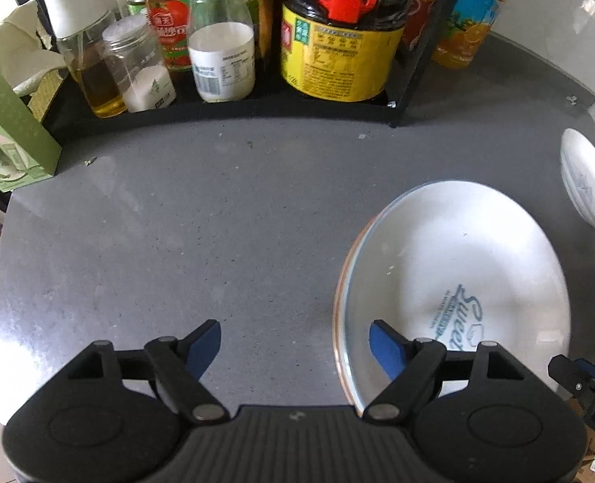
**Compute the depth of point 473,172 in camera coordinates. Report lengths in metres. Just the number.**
0.251

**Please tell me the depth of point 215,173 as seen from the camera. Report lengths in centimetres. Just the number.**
22.8

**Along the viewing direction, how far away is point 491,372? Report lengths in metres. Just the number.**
0.078

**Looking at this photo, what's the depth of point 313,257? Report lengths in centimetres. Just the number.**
21.2

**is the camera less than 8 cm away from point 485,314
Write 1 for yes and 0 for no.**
0

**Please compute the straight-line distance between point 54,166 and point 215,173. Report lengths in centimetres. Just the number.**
17.9

